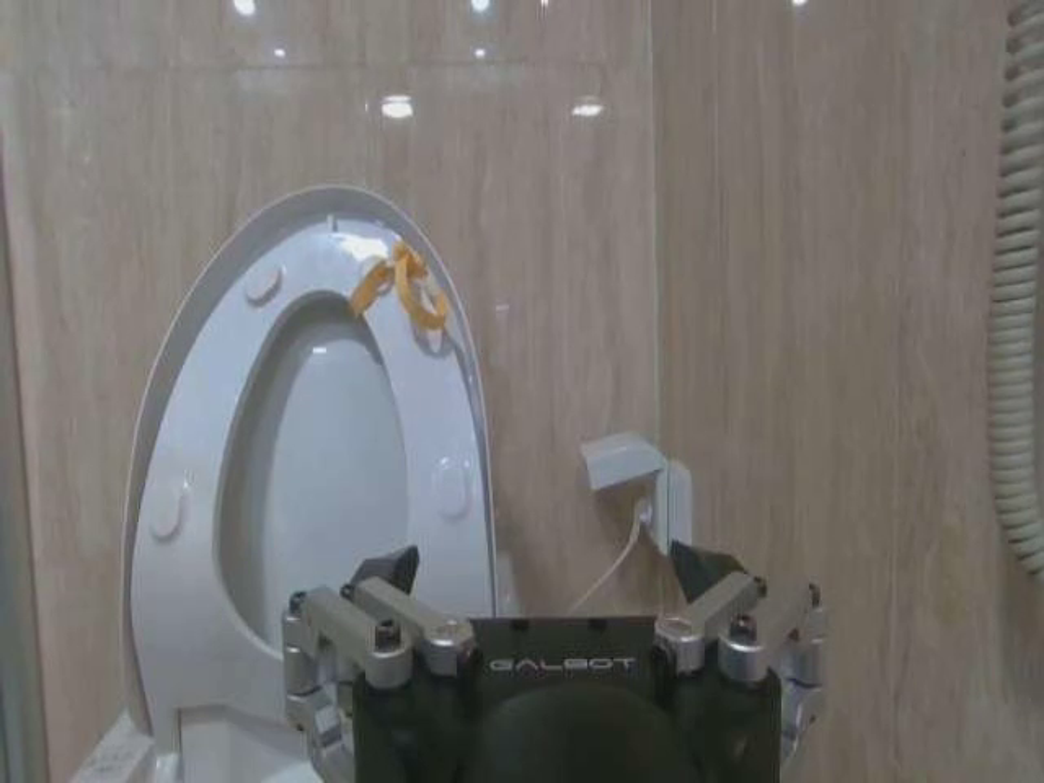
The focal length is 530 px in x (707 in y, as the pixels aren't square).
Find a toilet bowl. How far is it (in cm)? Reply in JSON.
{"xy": [310, 439], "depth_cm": 62.3}
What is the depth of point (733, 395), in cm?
64.4
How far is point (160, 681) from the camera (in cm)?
54.9
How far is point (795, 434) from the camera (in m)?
0.51
